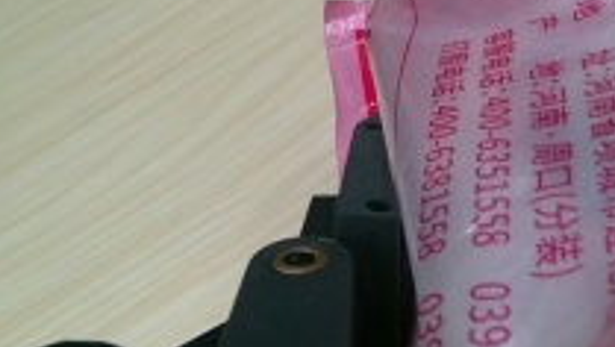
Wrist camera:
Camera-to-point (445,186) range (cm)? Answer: 8.3 cm.
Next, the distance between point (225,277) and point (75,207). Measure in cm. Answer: 9.0 cm.
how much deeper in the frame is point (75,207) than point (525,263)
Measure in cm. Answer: 22.5 cm.
